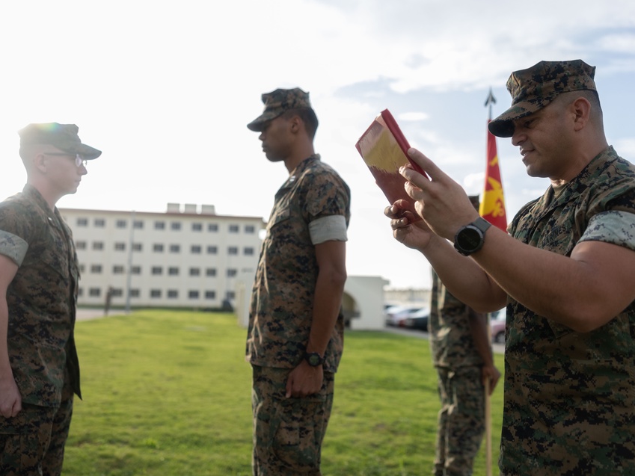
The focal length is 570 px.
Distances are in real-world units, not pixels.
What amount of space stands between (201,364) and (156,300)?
197 ft

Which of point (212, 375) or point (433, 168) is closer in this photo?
point (433, 168)

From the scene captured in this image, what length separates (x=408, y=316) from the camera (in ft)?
119

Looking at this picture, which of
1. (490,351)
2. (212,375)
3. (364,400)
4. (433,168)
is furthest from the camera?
(212,375)

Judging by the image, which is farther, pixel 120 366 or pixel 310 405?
pixel 120 366

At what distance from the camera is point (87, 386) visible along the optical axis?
8.80 m

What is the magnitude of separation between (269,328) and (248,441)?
3.41m

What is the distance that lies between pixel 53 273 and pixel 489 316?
3234 millimetres

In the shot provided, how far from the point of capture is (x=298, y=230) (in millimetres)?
2957

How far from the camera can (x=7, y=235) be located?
2.61 meters

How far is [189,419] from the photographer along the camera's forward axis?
22.2 ft

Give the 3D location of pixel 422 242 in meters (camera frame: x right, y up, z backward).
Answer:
(0.37, -0.02, -1.99)

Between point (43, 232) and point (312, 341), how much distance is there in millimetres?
1406

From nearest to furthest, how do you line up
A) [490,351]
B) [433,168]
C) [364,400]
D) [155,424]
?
1. [433,168]
2. [490,351]
3. [155,424]
4. [364,400]

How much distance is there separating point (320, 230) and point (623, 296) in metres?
1.67

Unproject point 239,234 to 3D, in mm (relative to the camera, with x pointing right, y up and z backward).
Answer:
(-9738, 470, -71477)

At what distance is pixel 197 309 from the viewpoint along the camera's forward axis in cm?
5967

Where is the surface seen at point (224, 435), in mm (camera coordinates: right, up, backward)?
(-977, -2083, -6025)

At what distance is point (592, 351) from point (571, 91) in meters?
0.77

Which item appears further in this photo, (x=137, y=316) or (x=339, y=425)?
(x=137, y=316)

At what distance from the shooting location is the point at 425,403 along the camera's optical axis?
8.36 meters

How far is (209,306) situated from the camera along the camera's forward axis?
6778 centimetres

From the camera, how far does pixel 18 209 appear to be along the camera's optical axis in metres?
2.71
